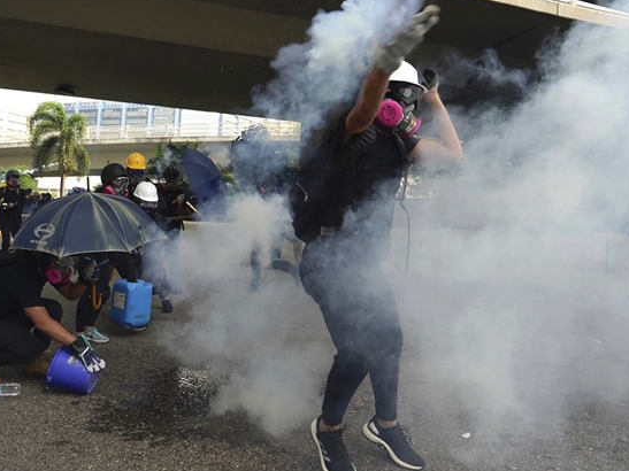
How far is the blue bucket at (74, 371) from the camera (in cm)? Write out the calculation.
Edges: (50, 361), (93, 389)
Actual size ≈ 31.4 cm
Apparent size = √((93 − 50)² + (389 − 361)²) = 51 px
Focal length ≈ 540 px
Distance from the camera = focal length × actual size ÷ apparent size = 540 × 31.4 ÷ 51 = 332.5 cm
